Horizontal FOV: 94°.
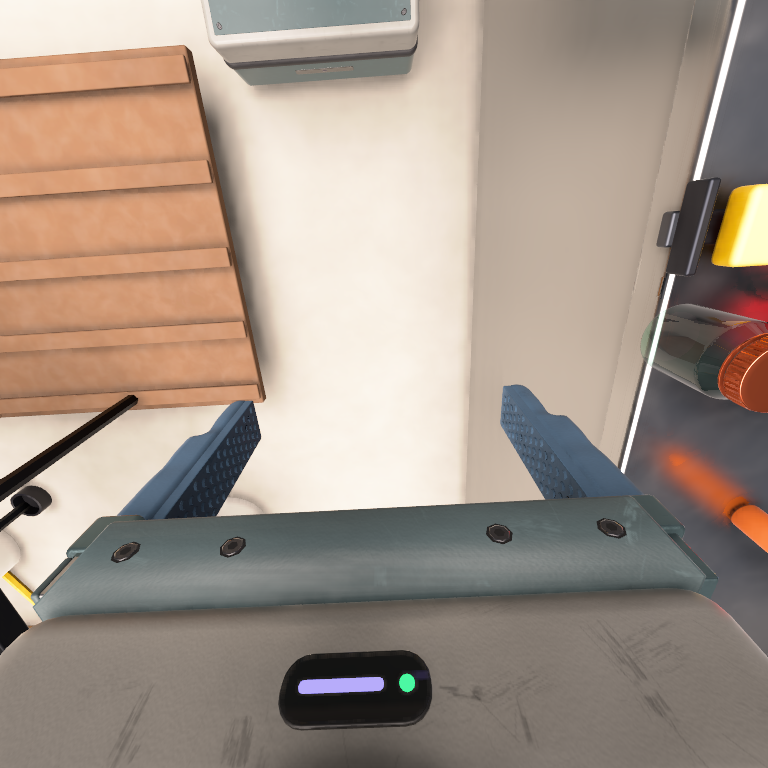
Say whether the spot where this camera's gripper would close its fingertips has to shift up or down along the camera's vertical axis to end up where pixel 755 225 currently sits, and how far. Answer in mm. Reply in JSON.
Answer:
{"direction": "up", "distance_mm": 136}

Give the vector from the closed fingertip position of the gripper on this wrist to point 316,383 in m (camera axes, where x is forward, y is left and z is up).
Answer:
(1.139, 0.243, 0.015)

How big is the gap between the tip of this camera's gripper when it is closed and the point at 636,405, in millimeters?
359

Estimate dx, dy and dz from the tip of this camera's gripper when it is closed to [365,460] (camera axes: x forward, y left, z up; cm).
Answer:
(127.5, 7.2, -29.5)

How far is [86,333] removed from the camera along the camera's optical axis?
1042mm

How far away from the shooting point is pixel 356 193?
105.7 centimetres

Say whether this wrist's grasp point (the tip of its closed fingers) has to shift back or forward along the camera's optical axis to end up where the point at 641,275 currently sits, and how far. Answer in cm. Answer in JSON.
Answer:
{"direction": "forward", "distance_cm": 20.4}

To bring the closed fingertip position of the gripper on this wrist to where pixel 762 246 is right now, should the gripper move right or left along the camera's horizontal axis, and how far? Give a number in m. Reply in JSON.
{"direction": "right", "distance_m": 0.302}

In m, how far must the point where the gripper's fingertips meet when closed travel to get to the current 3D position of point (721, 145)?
0.370

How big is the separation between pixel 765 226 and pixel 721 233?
0.025 meters

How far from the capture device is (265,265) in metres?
1.137

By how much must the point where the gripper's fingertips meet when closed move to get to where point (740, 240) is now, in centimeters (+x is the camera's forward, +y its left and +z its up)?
(12.0, -28.5, 12.6)

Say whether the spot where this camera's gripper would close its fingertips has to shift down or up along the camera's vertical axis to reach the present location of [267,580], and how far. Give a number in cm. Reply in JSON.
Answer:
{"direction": "down", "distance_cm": 2.1}

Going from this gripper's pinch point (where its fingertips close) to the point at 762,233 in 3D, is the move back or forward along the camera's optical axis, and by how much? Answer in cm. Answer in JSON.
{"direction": "forward", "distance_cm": 11.6}

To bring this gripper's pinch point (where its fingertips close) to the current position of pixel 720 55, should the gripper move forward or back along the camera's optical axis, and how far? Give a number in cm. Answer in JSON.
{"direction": "forward", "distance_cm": 10.9}

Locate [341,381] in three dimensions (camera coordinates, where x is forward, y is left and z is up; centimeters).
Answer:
(129.9, 15.4, 0.9)

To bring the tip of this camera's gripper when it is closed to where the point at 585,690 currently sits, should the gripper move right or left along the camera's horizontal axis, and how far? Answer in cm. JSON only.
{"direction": "right", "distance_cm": 2.7}

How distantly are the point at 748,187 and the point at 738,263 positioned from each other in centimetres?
5.6

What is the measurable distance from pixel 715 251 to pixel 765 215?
0.116 ft

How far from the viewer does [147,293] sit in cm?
101.9
